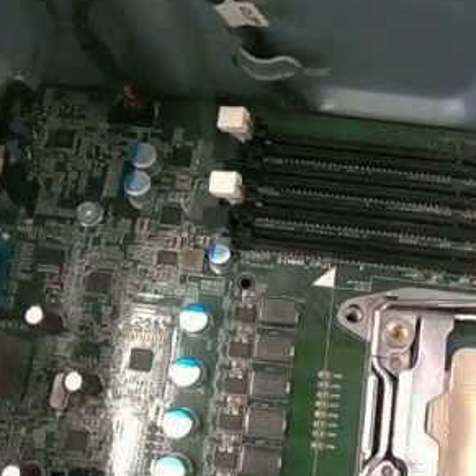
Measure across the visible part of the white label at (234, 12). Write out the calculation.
Real size ≈ 1.0 cm
Endpoints: (218, 12), (259, 12)
Size in pixels = 259 − 218 = 41 px
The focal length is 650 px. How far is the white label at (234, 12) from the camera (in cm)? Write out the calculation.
Depth = focal length × real size ÷ size in pixels = 650 × 1.0 ÷ 41 = 15.9 cm
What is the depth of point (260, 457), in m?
0.173
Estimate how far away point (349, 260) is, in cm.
19.2
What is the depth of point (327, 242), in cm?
19.3
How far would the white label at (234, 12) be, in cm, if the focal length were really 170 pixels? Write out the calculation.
Depth = focal length × real size ÷ size in pixels = 170 × 1.0 ÷ 41 = 4.1 cm
